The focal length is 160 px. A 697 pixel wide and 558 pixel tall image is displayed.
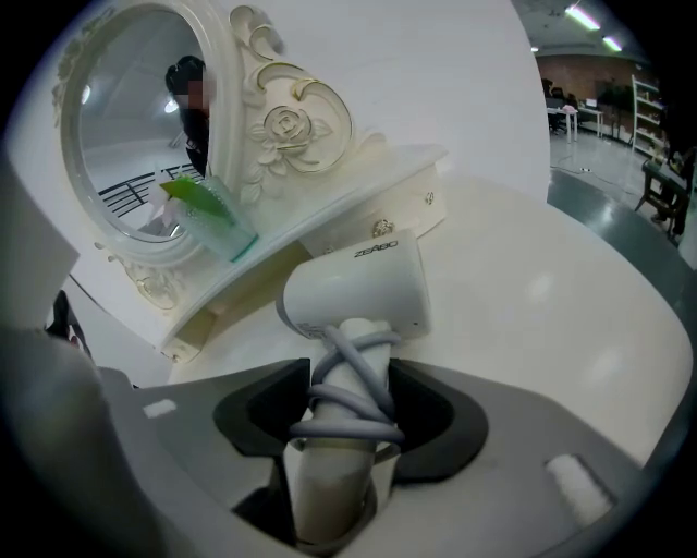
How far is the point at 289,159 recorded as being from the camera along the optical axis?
0.657 ft

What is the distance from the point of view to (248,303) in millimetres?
290

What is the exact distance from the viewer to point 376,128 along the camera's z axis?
0.620 ft

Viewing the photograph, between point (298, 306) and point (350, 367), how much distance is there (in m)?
0.051

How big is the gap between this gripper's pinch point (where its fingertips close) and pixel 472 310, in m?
0.114

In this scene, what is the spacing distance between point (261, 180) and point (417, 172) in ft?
0.730

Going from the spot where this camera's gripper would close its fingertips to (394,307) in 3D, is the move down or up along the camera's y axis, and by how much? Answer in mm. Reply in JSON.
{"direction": "up", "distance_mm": 36}

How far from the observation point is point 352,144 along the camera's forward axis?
200mm

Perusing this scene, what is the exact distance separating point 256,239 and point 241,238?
0.021 meters

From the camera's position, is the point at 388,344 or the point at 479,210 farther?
the point at 479,210

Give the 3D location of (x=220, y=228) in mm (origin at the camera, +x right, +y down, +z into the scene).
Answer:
(-158, -62, 168)

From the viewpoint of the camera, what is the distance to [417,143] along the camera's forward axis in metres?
0.208

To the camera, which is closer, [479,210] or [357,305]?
[357,305]

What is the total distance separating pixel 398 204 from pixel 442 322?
12.1cm

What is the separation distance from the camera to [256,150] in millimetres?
184

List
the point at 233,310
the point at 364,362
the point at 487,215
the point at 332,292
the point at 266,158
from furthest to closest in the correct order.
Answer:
the point at 233,310, the point at 266,158, the point at 487,215, the point at 332,292, the point at 364,362

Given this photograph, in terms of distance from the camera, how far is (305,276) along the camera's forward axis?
10.9 centimetres

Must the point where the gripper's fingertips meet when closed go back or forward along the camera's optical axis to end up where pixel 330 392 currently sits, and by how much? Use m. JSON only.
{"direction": "back", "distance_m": 0.037}

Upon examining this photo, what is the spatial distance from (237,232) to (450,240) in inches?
10.09

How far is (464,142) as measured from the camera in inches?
8.25

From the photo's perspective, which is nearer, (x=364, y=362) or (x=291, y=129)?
(x=364, y=362)

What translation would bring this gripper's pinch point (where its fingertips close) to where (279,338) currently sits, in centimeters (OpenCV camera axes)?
(-8.6, 2.7, 9.7)

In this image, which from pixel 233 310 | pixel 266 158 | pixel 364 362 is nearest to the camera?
pixel 364 362

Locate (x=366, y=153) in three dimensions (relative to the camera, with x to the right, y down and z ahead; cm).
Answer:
(2.6, -18.7, 21.0)

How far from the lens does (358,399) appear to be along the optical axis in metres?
0.067

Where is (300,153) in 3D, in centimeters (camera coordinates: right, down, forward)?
(-6.9, -17.8, 19.6)

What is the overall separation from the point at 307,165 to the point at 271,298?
8.61 inches
